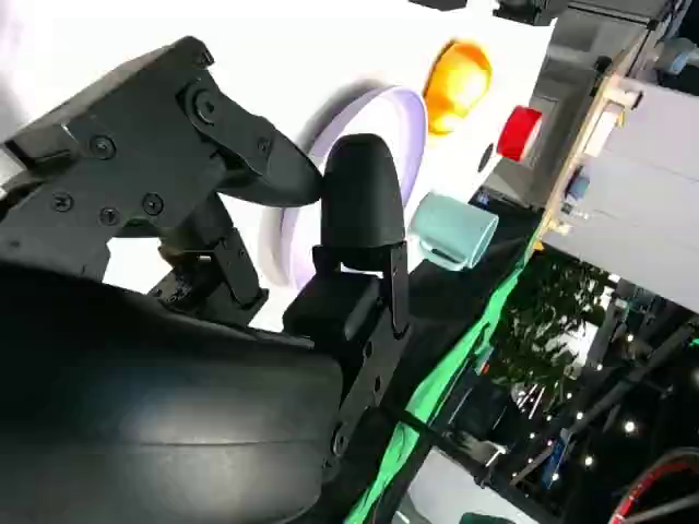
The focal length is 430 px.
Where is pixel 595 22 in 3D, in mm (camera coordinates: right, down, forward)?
(1346, -1337, 2317)

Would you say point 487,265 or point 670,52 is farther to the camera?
point 670,52

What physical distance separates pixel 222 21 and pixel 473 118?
1.537 ft

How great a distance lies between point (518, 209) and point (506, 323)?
3.291m

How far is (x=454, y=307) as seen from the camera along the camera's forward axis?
1.038 meters

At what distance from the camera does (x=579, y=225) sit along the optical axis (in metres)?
2.511

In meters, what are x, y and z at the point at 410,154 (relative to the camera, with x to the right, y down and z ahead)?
(0.060, -0.110, 0.422)

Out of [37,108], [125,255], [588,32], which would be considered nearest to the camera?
[37,108]

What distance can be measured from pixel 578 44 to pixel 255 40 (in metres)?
2.727

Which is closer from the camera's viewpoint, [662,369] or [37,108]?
[37,108]

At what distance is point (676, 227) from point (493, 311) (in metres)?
1.691

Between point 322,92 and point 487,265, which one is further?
point 487,265

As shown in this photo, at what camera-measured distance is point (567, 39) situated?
7.757 ft

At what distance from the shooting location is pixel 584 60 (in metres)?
2.079

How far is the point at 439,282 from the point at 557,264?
11.314 ft

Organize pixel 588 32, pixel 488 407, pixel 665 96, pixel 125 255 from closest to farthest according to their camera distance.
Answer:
pixel 125 255, pixel 665 96, pixel 588 32, pixel 488 407

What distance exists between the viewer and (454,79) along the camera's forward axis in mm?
403

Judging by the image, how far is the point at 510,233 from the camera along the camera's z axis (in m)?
1.127

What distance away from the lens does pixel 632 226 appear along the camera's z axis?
2.334 m

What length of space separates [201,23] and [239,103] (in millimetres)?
45

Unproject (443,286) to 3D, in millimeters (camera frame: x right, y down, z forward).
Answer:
(234, 51, 1065)

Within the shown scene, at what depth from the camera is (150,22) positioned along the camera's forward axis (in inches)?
6.62

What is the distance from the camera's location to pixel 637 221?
2.295m
